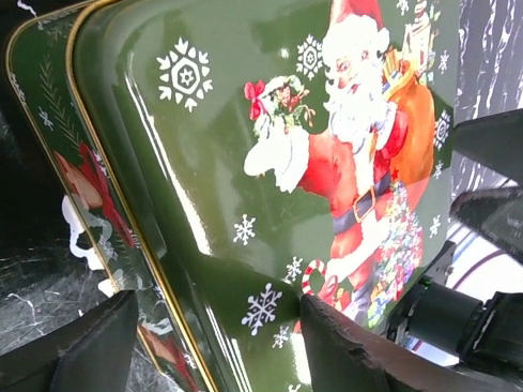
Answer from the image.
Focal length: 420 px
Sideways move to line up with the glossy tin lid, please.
0.2 cm to the left.
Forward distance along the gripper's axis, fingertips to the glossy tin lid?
0.9 cm.
